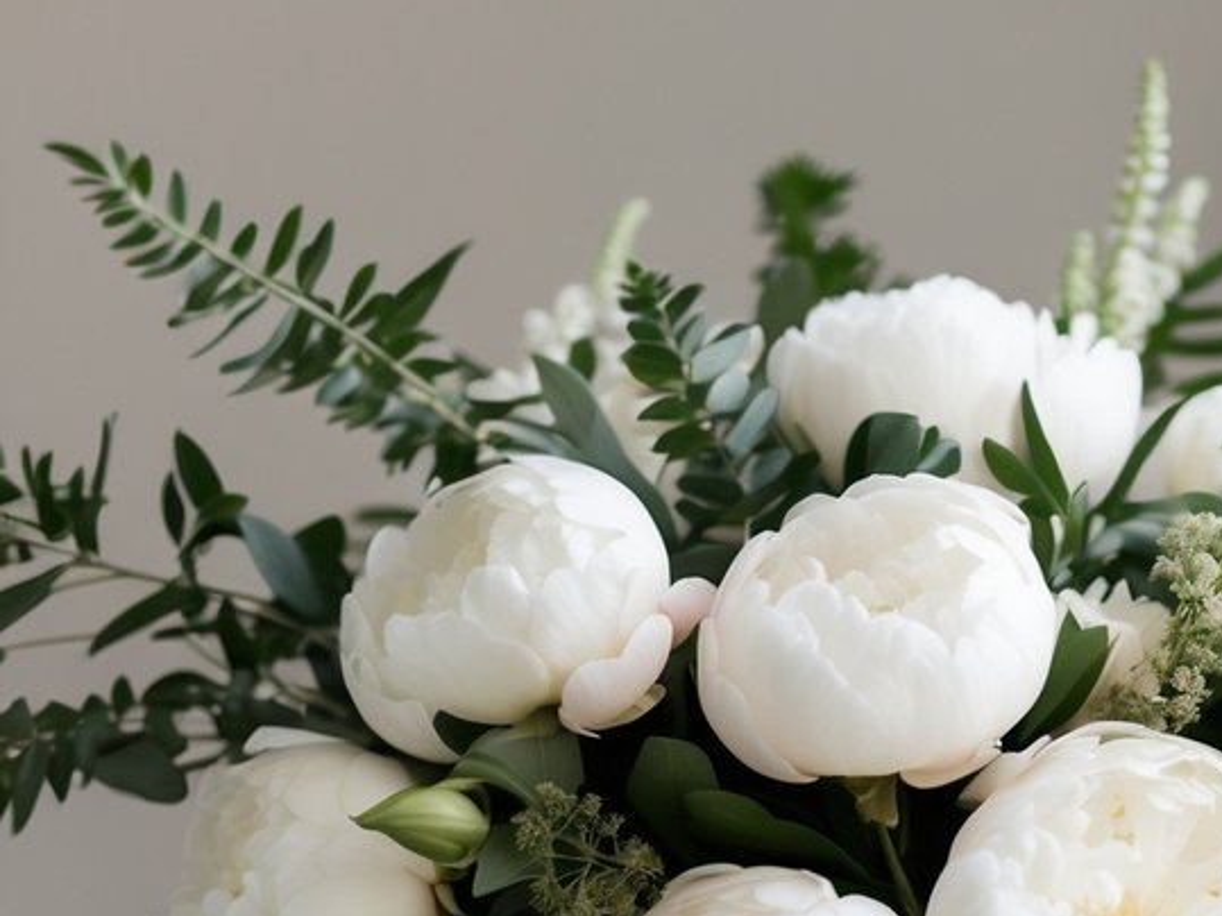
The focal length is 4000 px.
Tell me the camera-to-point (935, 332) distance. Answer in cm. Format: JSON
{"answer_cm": 101.3}
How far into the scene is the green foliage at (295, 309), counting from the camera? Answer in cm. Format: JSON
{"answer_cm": 103.4}
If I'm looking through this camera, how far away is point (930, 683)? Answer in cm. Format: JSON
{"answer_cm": 89.5}
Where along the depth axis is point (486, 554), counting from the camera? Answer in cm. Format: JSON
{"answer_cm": 93.6}
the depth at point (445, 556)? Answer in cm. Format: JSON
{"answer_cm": 94.5}
